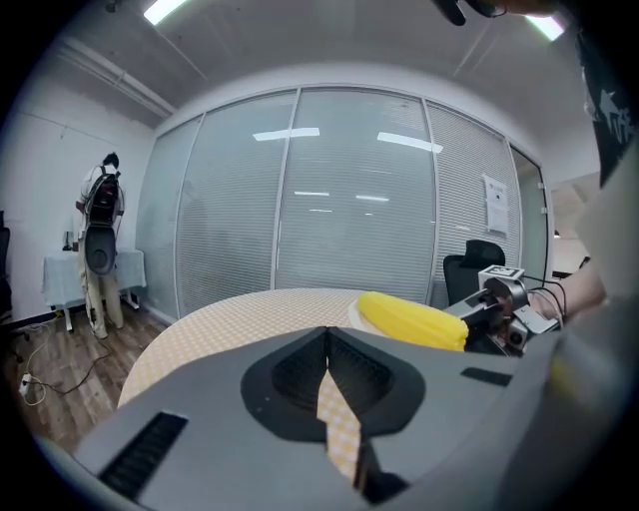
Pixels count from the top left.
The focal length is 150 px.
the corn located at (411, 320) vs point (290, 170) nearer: the corn located at (411, 320)
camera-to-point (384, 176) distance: 899 mm
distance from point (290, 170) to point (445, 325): 1133 mm
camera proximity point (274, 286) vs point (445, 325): point (445, 325)
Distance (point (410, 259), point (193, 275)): 1736 mm
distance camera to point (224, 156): 1010 mm
